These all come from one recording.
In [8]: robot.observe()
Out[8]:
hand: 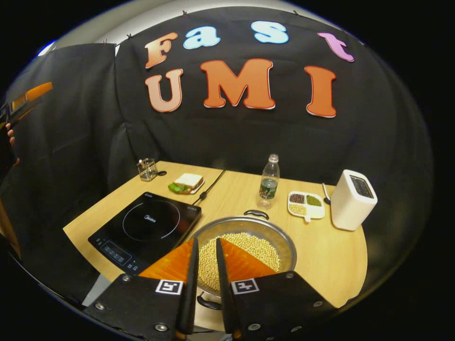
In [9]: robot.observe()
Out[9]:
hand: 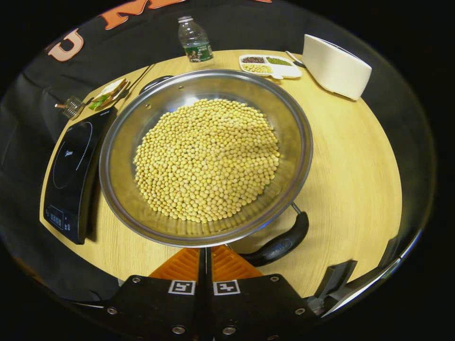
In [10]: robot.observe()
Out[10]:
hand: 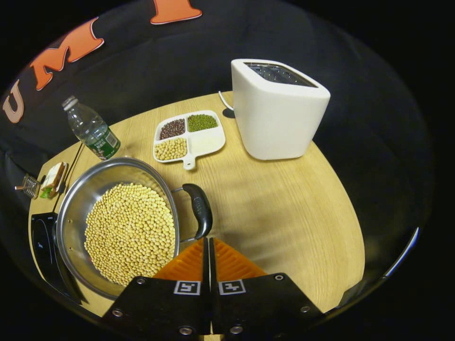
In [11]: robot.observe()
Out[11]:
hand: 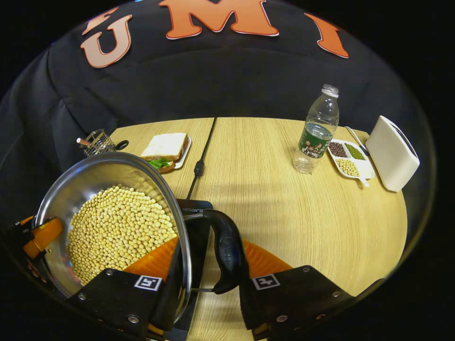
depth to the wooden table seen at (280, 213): 28 centimeters
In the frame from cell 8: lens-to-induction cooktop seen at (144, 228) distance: 40 centimeters
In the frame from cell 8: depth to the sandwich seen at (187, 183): 70 centimeters
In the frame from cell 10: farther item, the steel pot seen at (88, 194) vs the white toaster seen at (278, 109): the steel pot
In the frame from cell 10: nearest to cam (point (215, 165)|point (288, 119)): point (288, 119)
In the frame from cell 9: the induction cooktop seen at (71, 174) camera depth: 21 centimeters
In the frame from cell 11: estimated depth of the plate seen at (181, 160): 39 centimeters
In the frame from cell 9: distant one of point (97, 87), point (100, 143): point (97, 87)
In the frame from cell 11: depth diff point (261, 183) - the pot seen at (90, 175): 16 centimeters
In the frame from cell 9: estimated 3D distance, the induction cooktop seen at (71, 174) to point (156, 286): 35 centimeters
